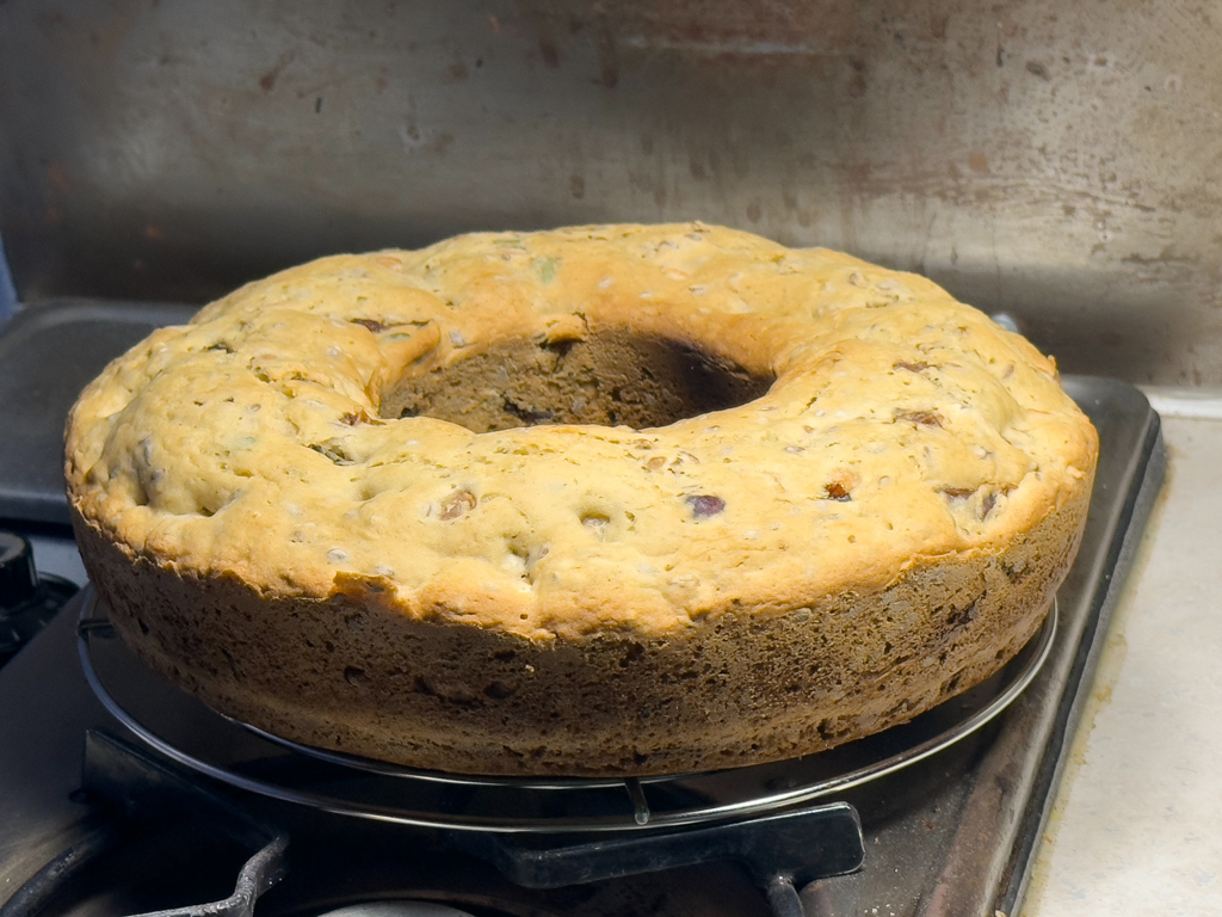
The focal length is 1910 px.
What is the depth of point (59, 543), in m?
0.675
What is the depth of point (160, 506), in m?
0.504
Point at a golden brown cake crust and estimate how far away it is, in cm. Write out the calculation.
Location: (579, 531)
Endpoints: (73, 510), (1085, 496)
Span in pixels = √((1085 − 73)² + (510 − 496)²) = 1012 px
Actual span ≈ 26.5 cm
Depth = focal length × actual span ÷ span in pixels = 1910 × 26.5 ÷ 1012 = 50.0 cm
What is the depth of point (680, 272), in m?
0.608
